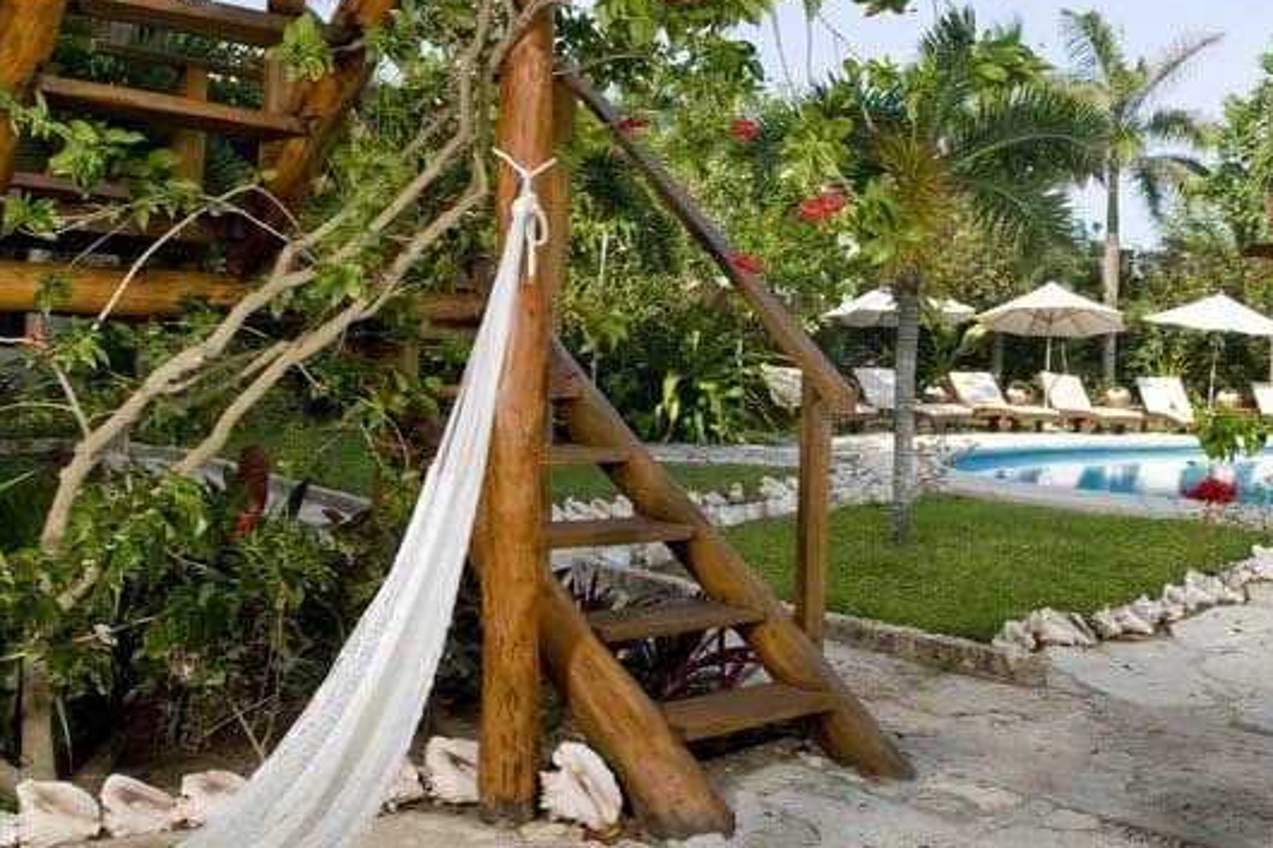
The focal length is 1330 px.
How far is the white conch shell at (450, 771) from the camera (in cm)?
291.8
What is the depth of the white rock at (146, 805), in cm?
263.5
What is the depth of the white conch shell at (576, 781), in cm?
281.2
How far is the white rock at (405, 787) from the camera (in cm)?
290.8
